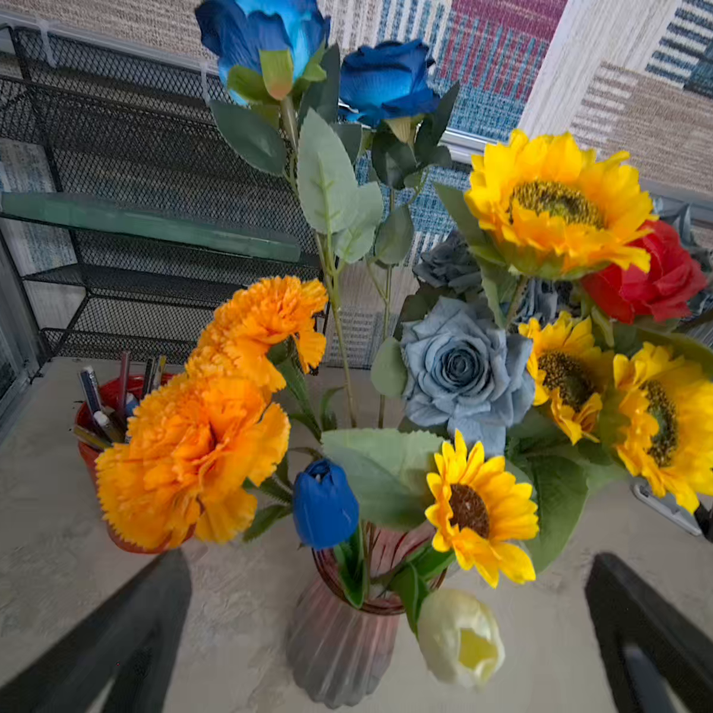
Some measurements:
- Looking at the picture, what's the actual width of the big yellow sunflower at pixel <555, 226> in meters? Tell me briefly.
- Somewhere near 0.085 meters.
- Please report the distance between the lens and the big yellow sunflower at pixel <555, 226>. Measure in meters. Tell me briefly.
- The camera is 0.170 meters from the big yellow sunflower at pixel <555, 226>.
